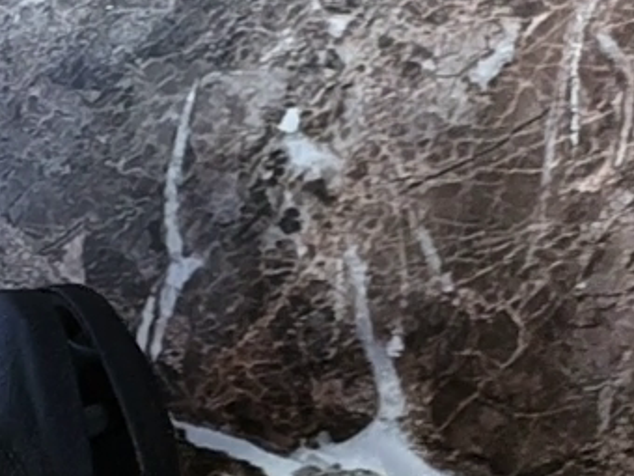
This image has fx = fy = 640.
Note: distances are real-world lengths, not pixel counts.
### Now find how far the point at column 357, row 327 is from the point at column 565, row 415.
4.7 cm

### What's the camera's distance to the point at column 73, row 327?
10.3 cm

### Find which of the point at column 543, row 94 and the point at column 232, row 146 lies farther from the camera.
The point at column 232, row 146

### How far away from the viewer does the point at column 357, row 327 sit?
13.3 cm

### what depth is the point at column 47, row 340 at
9.5 cm

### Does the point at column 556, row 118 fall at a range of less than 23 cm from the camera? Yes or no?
Yes

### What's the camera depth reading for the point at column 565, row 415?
11.2 cm

